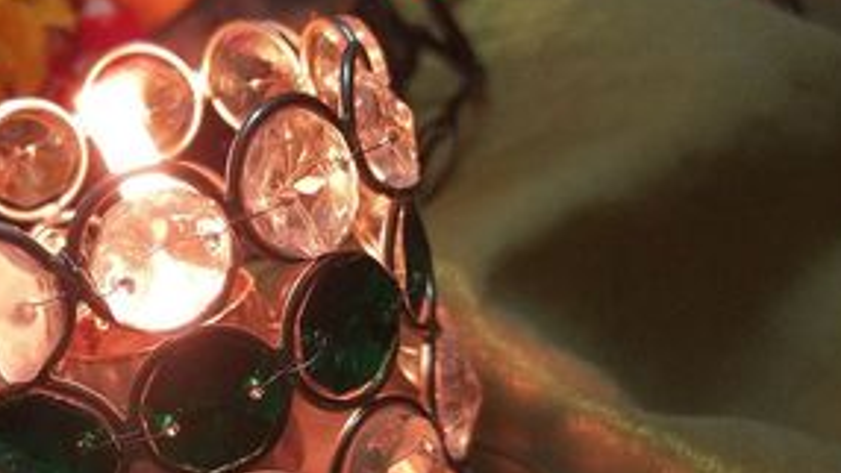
**Question:** Which is farther away in this picture, the clear glass bead near [298, 183] or point [766, 262]?
**Answer:** point [766, 262]

**Question:** please estimate depth for the beaded candle holder near [172, 342]
**Answer:** ~0.364 m

**Question:** Camera-to-green glass bead near [213, 401] range?
**Answer:** ~0.365 m

**Question:** From the clear glass bead near [298, 183], how far is point [283, 233]?
**Answer:** ~0.008 m

**Question:** Where along the depth axis is point [283, 233], counting from the camera?
**Answer:** ~0.368 m

**Question:** Judging from the image, how far is the beaded candle holder near [172, 342] from the green glass bead near [213, 401]?
**Answer:** ~0.010 m

**Question:** Please report the distance between the lens and point [586, 171].
**Answer:** ~0.490 m

**Question:** camera to point [560, 257] distance pls
**Answer:** ~0.478 m

